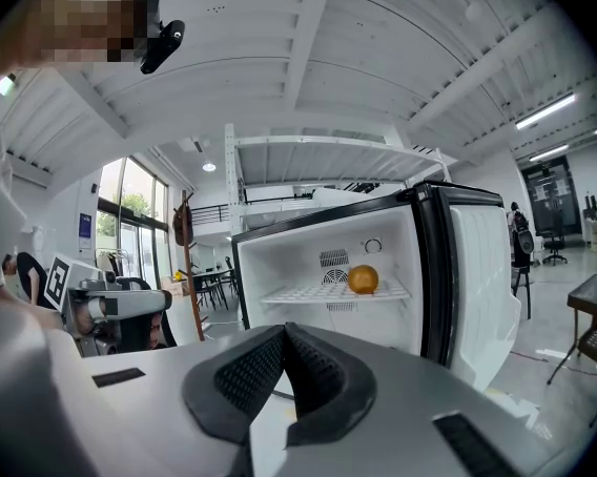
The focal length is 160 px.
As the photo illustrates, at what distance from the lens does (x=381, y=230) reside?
1.390ft

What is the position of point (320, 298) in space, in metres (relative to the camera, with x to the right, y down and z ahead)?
(0.048, 0.131, 0.332)

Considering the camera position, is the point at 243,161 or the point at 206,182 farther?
the point at 206,182

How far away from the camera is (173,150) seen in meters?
3.774

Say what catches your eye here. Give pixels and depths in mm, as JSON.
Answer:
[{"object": "orange", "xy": [362, 278], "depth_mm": 303}]

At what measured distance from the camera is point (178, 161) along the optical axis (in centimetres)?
429.0

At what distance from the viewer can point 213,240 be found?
6.000 meters

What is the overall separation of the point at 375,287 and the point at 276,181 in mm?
1294

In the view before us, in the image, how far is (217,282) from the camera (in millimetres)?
3566

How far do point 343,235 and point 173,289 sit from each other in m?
5.479

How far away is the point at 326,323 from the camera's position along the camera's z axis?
0.484 meters

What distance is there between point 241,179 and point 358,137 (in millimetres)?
2744

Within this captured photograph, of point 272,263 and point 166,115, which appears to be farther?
point 166,115

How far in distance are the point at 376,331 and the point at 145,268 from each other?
566.4 cm

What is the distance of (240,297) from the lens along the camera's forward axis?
1.234ft

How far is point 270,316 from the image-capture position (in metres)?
0.422

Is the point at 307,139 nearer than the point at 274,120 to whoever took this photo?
Yes

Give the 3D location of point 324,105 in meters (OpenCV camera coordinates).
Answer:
(0.322, -1.545, 1.551)
